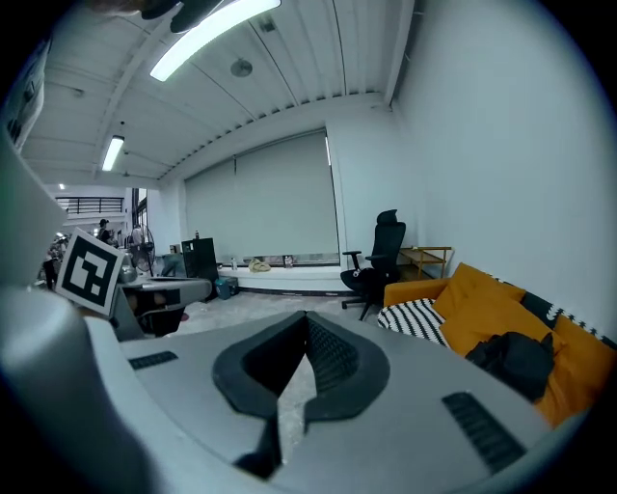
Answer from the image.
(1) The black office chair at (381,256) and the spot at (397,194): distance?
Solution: roughly 0.96 meters
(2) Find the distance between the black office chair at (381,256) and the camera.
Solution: roughly 1.24 meters
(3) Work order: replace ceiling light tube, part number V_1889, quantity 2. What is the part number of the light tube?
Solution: The part number of the light tube is V_1889.
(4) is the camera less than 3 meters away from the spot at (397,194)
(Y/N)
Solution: Y
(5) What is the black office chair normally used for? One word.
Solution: Sitting
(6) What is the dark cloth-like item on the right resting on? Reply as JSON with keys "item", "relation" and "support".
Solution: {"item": "dark cloth-like item", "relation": "on", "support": "orange sofa"}
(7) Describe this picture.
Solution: A wide-angle view over a grey gripper shows a white-walled room with a large covered window, office furniture, and cushioned seating on the right.
